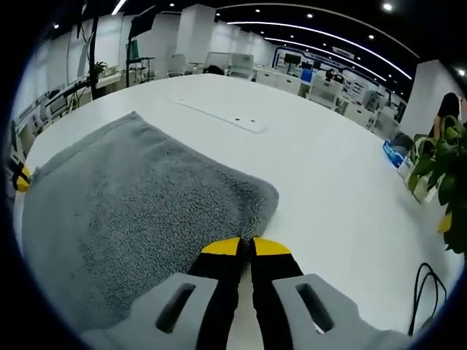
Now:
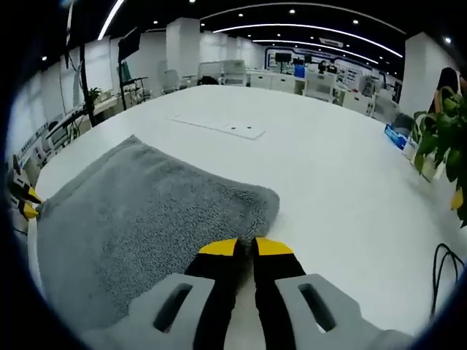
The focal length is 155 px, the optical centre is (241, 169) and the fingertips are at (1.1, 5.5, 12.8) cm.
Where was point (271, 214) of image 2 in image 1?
[269, 212]
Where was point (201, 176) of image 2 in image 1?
[201, 162]
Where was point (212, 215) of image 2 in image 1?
[211, 203]
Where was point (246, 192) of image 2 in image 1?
[246, 183]
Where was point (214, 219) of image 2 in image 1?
[213, 209]
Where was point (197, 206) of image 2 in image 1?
[195, 192]
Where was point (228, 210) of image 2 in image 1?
[228, 201]
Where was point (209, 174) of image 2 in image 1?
[210, 160]
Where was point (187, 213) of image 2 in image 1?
[184, 198]
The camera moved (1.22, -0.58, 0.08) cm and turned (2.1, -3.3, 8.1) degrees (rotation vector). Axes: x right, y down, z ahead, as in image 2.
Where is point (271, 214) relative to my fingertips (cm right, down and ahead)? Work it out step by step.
In image 1: (269, 212)
Lens distortion: small
With the camera's turn undone = (269, 212) rotated by (-2.1, 3.3, -8.1) degrees = (285, 214)
Disparity in x = 285 - 271 = 14 px
Pixels from centre = 285 - 241 = 44 px
Depth = (focal length · move right - pixels from centre · move ahead) / disparity = (155 · 1.22 - 44 · 0.08) / 14 = (189.1 - 3.52) / 14 = 185.58 / 14 = 13.3 cm
Right of the camera ≈ 2.6 cm
Down from the camera ≈ 4.0 cm
Offset = (right, down, depth) - fingertips = (2.6, 4.0, 13.3) - (1.1, 5.5, 12.8) = (1.5, -1.5, 0.5) cm
Between the fingers? maybe
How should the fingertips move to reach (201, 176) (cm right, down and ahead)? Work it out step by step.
In image 1: (201, 162)
Lens distortion: small
With the camera's turn undone = (201, 162) rotated by (-2.1, 3.3, -8.1) degrees = (210, 173)
Disparity in x = 210 - 201 = 9 px, too small to triangulate
Depth by eye ≈ 18.5 cm
Right of the camera ≈ -5.0 cm
Down from the camera ≈ 0.9 cm
Offset = (right, down, depth) - fingertips = (-5.0, 0.9, 18.5) - (1.1, 5.5, 12.8) = (-6.1, -4.6, 5.7) cm
Between the fingers? no
